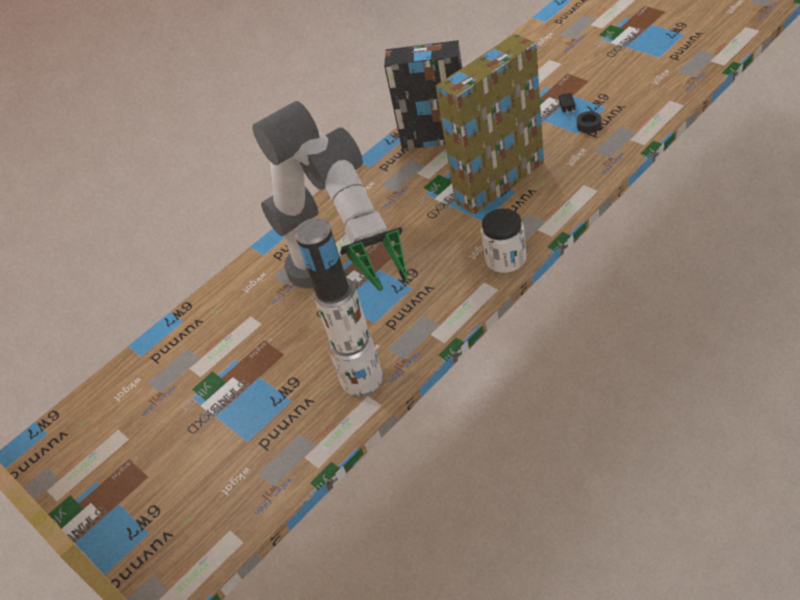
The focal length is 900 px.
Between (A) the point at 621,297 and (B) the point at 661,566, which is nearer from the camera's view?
(B) the point at 661,566

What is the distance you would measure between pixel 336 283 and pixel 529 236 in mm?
520

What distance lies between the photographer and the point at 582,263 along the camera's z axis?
8.226ft

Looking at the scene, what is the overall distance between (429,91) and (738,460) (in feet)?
3.526

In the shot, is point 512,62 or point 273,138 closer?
point 273,138

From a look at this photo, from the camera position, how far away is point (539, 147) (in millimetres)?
1823

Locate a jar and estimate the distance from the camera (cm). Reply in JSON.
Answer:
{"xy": [503, 240], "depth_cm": 161.2}

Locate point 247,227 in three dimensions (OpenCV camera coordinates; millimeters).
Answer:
(-483, -230, 2849)

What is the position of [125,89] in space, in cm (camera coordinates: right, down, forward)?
(-107.5, -82.4, 351.9)

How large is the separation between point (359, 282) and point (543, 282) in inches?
35.34

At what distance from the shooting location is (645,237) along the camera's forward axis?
2.532 meters

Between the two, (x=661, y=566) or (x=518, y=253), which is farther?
(x=661, y=566)

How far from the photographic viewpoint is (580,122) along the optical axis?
1899mm

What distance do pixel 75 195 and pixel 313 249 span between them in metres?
2.101

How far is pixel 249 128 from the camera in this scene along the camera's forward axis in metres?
3.205

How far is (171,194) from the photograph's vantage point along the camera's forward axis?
302.8cm

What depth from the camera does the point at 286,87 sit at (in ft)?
10.952

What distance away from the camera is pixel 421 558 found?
2003mm

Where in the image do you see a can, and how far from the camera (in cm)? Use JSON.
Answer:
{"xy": [344, 321], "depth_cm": 140.4}
